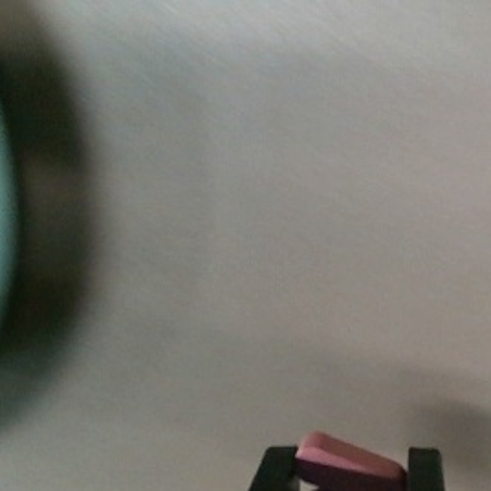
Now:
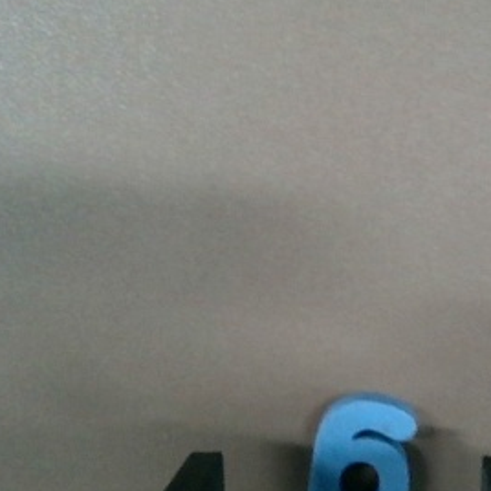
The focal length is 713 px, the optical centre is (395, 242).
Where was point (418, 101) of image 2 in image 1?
out of view
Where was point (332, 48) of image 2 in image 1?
out of view
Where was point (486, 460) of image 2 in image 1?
on the gripper
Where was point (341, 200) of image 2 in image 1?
out of view
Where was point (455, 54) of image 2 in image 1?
out of view
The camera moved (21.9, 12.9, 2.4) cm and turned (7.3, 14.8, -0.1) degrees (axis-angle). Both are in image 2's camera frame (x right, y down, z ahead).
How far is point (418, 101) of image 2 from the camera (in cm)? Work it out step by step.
In image 1: out of view, so can't triangulate
Depth by eye ≈ 16.7 cm
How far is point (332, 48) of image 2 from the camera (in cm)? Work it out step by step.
In image 1: out of view, so can't triangulate
Depth by eye ≈ 16.6 cm
